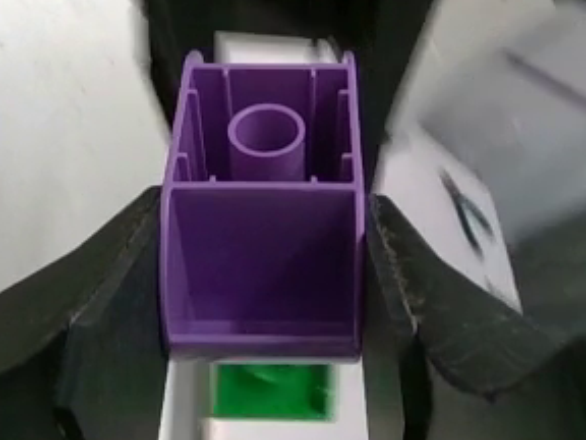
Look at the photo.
For reaching the purple lego near [263, 192], does the green lego near [251, 392] go up or down in the picture?
1: up
2: down
Answer: 1: up
camera-relative depth of the purple lego near [263, 192] versus the green lego near [251, 392]: farther or closer?
1: farther
2: closer
Answer: 2: closer
Quick one: the purple lego near [263, 192] wider than 1 centimeter?
1: No
2: Yes
Answer: 2: Yes
